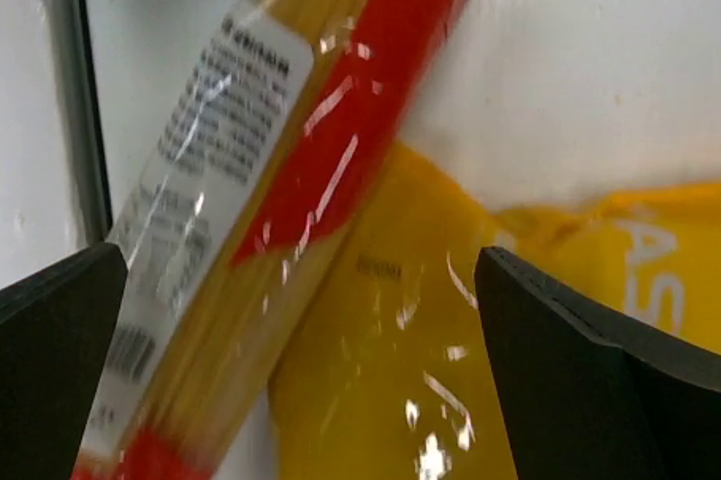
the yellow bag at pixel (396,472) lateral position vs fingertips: Right: 2.9 cm
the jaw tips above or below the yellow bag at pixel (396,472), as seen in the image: Above
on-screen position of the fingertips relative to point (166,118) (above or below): Below
